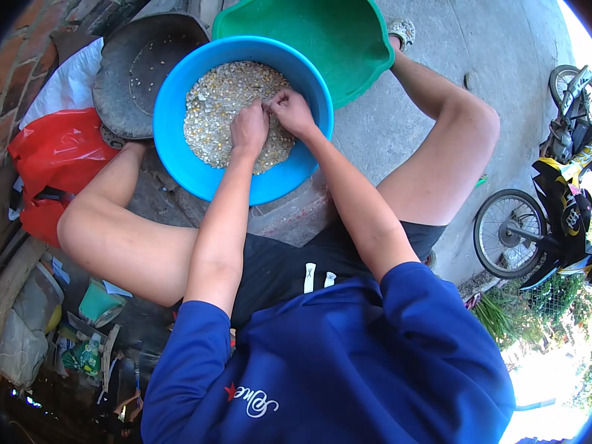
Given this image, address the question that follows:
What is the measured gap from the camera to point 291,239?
49.8cm

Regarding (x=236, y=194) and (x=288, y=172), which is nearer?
(x=236, y=194)

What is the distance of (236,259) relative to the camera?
33.2cm

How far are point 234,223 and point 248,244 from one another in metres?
0.078

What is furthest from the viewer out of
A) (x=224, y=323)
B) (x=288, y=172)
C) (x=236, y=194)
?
(x=288, y=172)

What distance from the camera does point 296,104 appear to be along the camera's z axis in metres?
0.442

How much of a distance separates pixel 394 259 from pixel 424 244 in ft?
0.463

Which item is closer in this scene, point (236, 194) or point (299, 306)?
point (299, 306)

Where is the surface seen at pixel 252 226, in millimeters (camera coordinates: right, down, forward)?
(-98, 11, 508)

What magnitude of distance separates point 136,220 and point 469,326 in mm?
490

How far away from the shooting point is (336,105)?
561mm

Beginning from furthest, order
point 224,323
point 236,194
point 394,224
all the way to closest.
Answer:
point 236,194, point 394,224, point 224,323

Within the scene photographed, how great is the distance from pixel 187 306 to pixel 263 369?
122mm

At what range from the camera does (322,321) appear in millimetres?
268

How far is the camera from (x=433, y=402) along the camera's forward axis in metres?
0.120

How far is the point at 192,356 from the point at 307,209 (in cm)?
33.8

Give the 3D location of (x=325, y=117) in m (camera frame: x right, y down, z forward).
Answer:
(0.062, -0.225, 0.448)

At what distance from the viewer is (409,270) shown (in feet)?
0.820

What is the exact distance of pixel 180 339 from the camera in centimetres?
21.0

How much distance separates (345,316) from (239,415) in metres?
0.193

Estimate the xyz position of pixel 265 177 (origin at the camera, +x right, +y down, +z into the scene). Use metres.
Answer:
(-0.080, -0.117, 0.583)

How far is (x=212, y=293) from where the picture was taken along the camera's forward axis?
10.41 inches

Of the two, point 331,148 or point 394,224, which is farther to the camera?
point 331,148
